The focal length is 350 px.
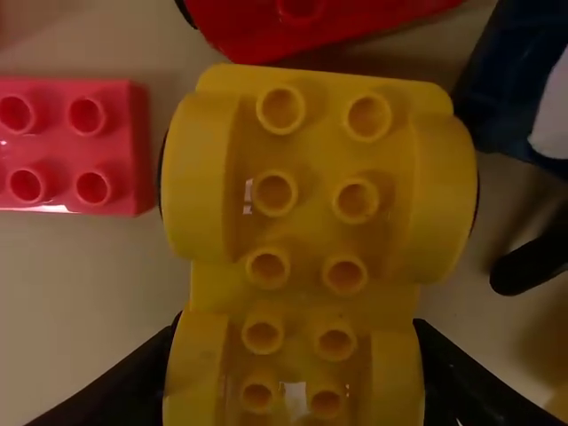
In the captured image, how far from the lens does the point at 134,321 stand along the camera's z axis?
0.342 ft

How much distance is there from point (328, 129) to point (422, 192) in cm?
2.0

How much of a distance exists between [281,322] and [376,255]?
0.025 m

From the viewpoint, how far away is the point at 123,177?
8.2cm

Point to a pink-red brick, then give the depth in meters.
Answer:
(75, 146), 0.081 meters

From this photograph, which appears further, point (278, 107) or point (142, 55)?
point (142, 55)

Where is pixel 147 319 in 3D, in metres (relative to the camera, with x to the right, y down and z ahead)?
(-0.043, 0.031, 0.104)

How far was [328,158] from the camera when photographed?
0.211 feet

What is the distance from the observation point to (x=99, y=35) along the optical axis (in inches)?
3.37

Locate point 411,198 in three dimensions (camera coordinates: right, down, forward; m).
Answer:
(0.021, -0.003, 0.060)

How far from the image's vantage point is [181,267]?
0.100 meters

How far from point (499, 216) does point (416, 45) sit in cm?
4.9

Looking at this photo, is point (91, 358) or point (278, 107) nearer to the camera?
point (278, 107)

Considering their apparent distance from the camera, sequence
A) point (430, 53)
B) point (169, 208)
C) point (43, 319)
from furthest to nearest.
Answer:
point (43, 319) > point (430, 53) > point (169, 208)

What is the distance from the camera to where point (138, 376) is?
6.6 cm

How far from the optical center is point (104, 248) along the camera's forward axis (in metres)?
0.099

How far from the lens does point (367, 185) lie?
62 millimetres
